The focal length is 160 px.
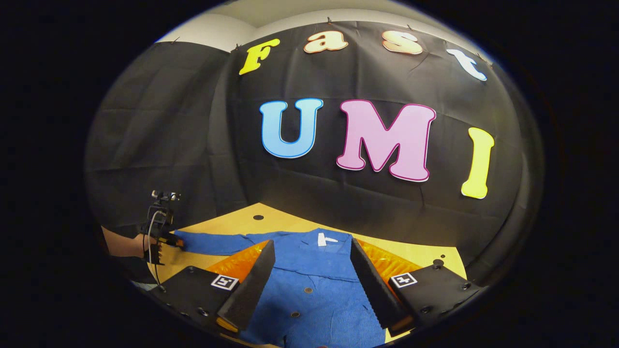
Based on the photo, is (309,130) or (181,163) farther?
(181,163)

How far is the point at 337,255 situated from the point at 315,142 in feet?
1.685

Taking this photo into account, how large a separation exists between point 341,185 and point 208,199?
0.857 meters

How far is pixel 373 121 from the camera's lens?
0.504 metres

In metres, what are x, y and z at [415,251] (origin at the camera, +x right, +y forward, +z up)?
(0.447, 0.476, -0.352)

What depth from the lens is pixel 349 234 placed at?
604 mm

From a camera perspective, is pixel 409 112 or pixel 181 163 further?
pixel 181 163

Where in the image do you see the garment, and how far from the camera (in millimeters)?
(314, 290), 308 millimeters

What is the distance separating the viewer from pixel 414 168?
1.533 feet

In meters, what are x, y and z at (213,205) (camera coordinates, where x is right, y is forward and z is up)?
(-0.662, 0.895, -0.209)

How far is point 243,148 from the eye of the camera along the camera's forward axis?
2.723 ft

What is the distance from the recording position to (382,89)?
0.461 meters

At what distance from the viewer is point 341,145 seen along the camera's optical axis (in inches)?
23.41

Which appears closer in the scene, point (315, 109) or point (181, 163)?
point (315, 109)

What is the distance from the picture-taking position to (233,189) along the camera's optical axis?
93.0 cm

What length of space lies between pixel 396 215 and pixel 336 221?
280 millimetres

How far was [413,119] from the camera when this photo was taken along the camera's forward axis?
16.70 inches

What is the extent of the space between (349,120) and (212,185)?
0.900 meters
